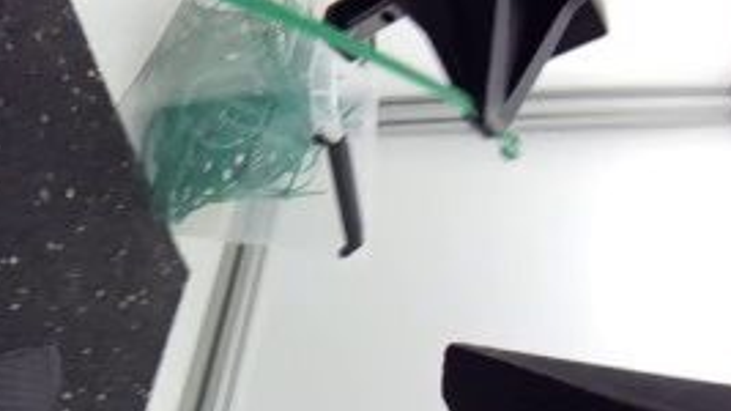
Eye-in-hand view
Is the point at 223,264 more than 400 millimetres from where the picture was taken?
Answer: yes
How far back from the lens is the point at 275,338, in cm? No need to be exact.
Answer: about 65 centimetres
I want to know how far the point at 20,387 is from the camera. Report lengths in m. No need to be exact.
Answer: about 0.08 metres
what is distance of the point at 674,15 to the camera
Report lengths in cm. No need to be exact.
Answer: about 75 centimetres
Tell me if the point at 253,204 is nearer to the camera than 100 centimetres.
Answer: yes
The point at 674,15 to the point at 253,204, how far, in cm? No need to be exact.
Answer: about 63 centimetres
